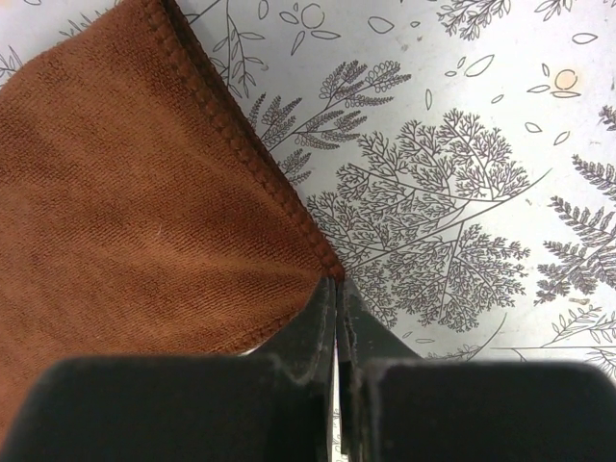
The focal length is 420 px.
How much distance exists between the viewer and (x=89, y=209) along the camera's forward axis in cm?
17.3

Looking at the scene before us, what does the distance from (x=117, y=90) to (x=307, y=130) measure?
0.069 meters

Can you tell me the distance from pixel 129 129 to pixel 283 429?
0.143m

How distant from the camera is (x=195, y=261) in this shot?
0.562 feet

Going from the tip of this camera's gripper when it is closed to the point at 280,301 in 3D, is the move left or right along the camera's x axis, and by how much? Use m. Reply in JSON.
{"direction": "left", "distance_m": 0.022}

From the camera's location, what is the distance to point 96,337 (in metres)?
0.204

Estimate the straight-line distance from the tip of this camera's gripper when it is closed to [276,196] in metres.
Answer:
0.039

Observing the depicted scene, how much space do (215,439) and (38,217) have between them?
0.598 ft

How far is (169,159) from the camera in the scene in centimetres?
16.0

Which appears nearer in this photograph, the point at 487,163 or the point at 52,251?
the point at 487,163

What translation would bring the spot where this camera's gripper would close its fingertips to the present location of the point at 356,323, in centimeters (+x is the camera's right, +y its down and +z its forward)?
(0.1, 0.3, -5.1)

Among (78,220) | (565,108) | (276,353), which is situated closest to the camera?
(276,353)

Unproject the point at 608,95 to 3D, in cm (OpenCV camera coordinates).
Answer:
(11.1, -5.0, 14.5)

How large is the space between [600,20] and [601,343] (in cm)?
14.6

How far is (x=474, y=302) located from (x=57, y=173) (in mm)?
186

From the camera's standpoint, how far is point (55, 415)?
0.033 meters

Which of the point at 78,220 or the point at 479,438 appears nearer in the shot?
the point at 479,438

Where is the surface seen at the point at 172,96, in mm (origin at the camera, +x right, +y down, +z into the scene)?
(-47, -47, 150)

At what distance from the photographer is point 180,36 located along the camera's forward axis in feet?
0.499

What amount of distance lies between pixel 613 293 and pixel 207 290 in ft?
0.597

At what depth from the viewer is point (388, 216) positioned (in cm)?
17.8

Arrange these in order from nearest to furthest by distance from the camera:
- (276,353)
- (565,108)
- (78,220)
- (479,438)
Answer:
(479,438) → (276,353) → (565,108) → (78,220)

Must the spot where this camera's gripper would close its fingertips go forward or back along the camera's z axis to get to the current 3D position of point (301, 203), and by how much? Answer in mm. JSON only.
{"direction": "forward", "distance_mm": 32}

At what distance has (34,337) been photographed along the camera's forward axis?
211 mm

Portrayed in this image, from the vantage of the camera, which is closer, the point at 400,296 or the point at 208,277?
the point at 208,277

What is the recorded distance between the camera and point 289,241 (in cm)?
16.2

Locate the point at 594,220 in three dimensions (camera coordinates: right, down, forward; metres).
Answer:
(0.121, -0.004, 0.166)
